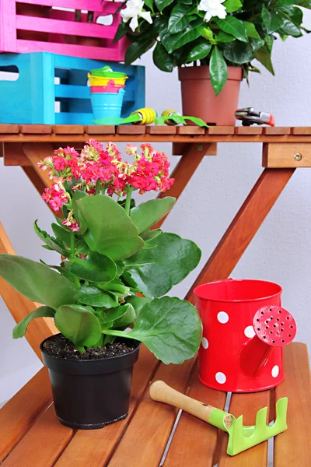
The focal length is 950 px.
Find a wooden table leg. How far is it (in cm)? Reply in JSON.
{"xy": [242, 226], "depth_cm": 170.0}
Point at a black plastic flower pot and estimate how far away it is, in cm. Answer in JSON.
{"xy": [91, 388], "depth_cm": 119.3}
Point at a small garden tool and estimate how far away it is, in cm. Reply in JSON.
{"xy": [225, 418], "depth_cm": 119.4}
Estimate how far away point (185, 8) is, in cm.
156.2
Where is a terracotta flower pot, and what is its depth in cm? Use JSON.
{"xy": [207, 96], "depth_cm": 164.7}
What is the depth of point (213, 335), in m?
1.330
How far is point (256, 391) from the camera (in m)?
1.337
